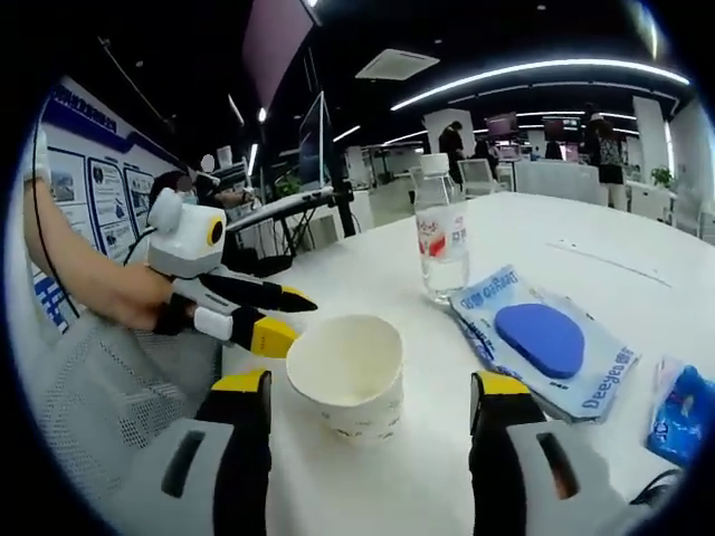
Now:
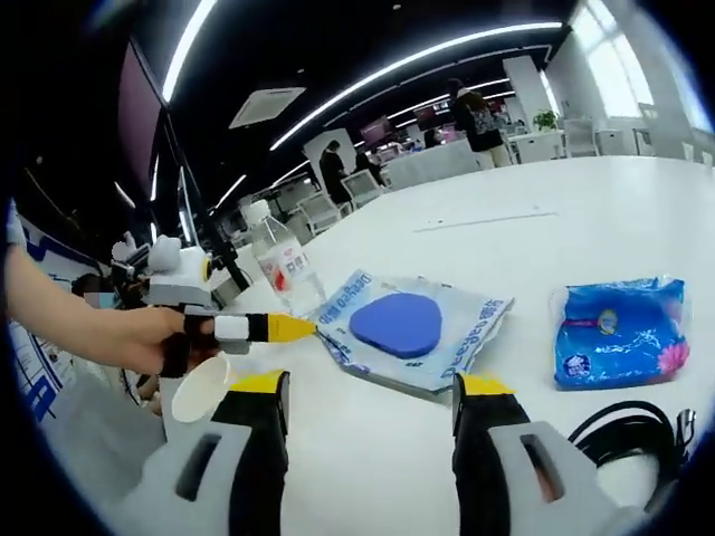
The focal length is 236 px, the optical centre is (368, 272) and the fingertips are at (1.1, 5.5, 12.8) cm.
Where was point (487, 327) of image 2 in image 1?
[623, 373]
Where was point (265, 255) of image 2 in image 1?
[424, 211]
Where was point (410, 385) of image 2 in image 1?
[554, 405]
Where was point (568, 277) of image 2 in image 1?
[676, 352]
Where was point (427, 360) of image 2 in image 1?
[568, 385]
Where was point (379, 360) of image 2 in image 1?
[524, 368]
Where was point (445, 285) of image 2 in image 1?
[588, 315]
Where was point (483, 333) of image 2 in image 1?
[621, 377]
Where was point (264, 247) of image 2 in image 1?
[425, 203]
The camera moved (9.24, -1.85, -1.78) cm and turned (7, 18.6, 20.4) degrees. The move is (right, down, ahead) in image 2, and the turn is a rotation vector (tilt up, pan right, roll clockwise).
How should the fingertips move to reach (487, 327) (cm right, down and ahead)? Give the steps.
Same point in image 1: (623, 373)
Lens distortion: too large to triangulate
Depth ≈ 16.1 cm
Right of the camera ≈ 9.2 cm
Down from the camera ≈ 4.3 cm
Offset = (right, down, depth) − fingertips = (9.2, 4.3, 16.1) − (1.1, 5.5, 12.8) = (8.1, -1.2, 3.3) cm
Would the fingertips close on that exact spot? no
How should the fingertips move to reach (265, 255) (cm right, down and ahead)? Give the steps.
Same point in image 1: (424, 211)
Lens distortion: too large to triangulate
Depth ≈ 26.6 cm
Right of the camera ≈ -12.4 cm
Down from the camera ≈ -2.0 cm
Offset = (right, down, depth) − fingertips = (-12.4, -2.0, 26.6) − (1.1, 5.5, 12.8) = (-13.5, -7.5, 13.8) cm
Would the fingertips close on that exact spot? no
